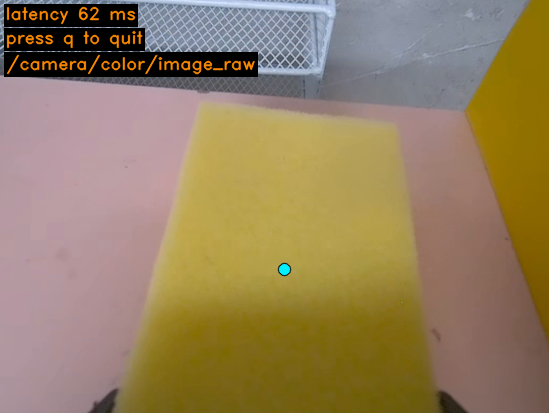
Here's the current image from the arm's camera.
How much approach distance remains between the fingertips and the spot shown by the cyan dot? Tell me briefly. Still 0.012m.
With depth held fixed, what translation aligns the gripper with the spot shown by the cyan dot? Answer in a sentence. That's 0.002m to the right and 0.032m up.
